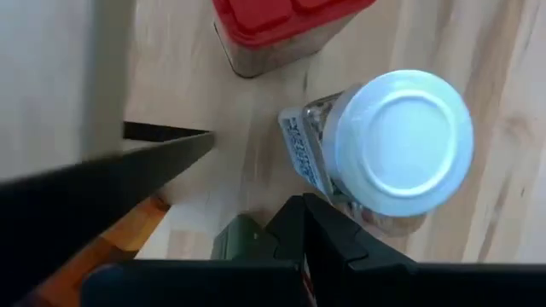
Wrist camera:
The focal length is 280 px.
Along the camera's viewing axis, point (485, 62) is 7.6 in out.
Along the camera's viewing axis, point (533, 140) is 8.1 in out.
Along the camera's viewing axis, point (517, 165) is 8.1 in out.
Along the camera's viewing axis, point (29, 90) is 6.4 in out.
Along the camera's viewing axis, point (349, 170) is 3.1 in out.
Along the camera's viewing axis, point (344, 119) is 3.1 in out.
